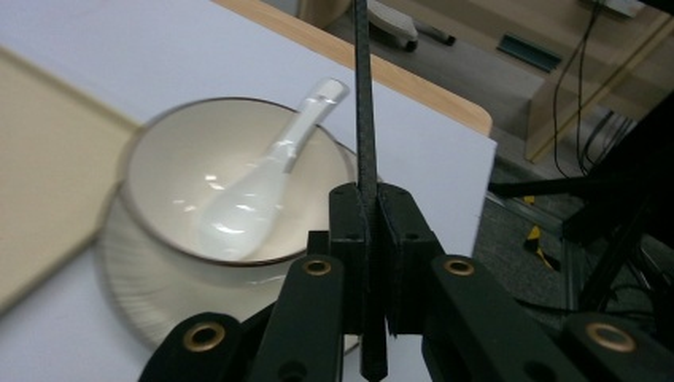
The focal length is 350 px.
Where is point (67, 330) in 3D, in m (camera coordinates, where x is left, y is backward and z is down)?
(0.137, -0.175, 0.071)

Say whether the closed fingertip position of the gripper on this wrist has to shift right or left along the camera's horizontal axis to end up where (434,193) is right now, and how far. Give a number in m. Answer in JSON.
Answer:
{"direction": "right", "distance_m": 0.077}

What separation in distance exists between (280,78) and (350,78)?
0.260ft

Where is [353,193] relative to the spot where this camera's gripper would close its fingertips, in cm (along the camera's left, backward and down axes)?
(0.4, 1.6, -0.6)

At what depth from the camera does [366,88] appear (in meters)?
0.12

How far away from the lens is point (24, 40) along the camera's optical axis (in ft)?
0.99

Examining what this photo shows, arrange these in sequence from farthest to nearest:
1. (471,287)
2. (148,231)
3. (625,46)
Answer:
(625,46)
(148,231)
(471,287)

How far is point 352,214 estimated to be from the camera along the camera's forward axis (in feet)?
0.28

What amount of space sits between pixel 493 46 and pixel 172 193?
1291 millimetres

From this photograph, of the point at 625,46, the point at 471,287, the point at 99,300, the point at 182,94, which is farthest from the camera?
the point at 625,46

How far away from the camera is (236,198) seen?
0.20m

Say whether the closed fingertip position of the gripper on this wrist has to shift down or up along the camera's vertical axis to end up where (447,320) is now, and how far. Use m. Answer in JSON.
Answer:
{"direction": "down", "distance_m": 0.017}

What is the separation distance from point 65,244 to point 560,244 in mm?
1353

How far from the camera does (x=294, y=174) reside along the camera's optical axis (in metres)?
0.21

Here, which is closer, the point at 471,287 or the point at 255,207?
the point at 471,287

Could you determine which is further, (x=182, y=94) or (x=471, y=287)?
(x=182, y=94)

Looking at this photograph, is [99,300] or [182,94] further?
[182,94]

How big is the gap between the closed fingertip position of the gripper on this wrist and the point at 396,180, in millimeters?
194

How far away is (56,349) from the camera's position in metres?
0.17

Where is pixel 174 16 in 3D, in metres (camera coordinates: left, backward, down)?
(0.180, -0.381, -0.193)

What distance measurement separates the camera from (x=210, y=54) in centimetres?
35.1

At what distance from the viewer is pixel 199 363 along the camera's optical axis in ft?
0.17

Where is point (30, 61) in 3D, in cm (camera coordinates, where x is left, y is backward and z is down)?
(24.0, -27.0, -10.1)

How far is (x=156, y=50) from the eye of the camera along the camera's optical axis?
336 millimetres

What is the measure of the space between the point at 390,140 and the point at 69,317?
270mm

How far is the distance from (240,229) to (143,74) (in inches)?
8.13
